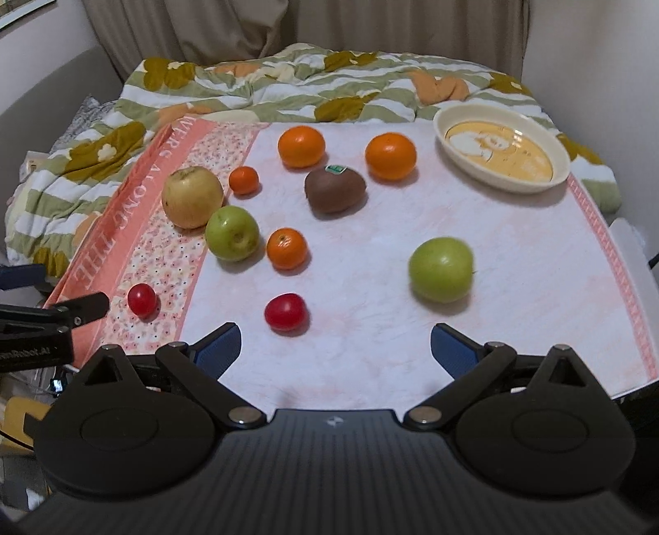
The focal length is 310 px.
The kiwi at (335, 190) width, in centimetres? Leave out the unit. 6
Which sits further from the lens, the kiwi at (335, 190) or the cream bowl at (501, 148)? cream bowl
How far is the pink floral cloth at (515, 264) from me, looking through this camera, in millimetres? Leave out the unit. 265
